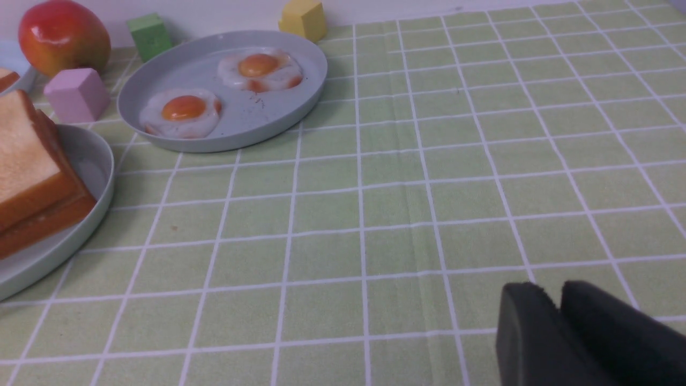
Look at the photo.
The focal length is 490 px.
- Tell me the distance between the camera and the sandwich at x=27, y=183. I need it in centimeters. Number only.
= 30.4
- Determine whether the spot at x=71, y=199 is located at a distance greater than 13 cm from the camera. Answer yes or no.
= yes
- What's the distance from my viewpoint to the spot at x=271, y=297? I need it in centimeters. Number only.
= 28.7
- which one closer to camera, the spot at x=51, y=83 or the spot at x=420, y=212?
= spot at x=420, y=212
- How much further from the camera does the spot at x=170, y=29 appear to be than the spot at x=167, y=135? I need it in centimeters. Number only.
= 13.8
